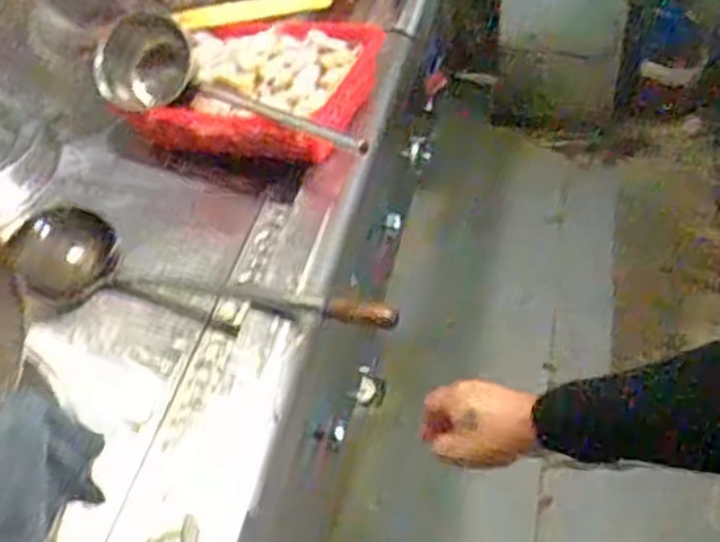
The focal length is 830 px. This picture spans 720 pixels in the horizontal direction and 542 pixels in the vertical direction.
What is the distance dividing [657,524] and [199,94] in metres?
1.078

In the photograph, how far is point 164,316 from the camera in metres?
1.014

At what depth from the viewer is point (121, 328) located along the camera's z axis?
987mm

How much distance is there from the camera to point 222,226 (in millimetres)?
1134

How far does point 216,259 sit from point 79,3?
59.1 cm

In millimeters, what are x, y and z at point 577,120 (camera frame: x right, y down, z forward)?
(587, -406, 2171)

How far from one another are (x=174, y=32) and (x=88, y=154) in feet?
0.694

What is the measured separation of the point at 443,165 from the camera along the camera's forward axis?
72.61 inches

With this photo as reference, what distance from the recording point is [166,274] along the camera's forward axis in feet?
3.503

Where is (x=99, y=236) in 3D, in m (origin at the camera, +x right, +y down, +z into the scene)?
(-0.325, -0.045, 1.066)

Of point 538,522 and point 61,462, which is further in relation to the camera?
point 538,522

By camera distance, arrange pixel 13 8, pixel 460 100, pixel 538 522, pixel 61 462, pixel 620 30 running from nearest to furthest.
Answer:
pixel 61 462 < pixel 13 8 < pixel 538 522 < pixel 460 100 < pixel 620 30

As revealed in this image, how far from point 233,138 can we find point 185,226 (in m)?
0.135

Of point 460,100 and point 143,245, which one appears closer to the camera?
point 143,245

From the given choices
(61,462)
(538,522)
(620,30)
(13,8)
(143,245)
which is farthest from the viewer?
(620,30)

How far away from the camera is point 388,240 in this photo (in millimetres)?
1662

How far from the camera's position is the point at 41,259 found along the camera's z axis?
3.202 feet

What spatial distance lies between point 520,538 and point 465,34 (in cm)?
102.4

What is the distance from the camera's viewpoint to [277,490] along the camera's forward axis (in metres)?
1.457

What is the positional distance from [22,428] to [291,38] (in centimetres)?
75.9

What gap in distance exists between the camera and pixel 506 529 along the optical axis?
149.5cm

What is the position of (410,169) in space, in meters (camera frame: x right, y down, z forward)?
(0.109, -0.220, 1.768)

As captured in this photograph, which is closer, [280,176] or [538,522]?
[280,176]
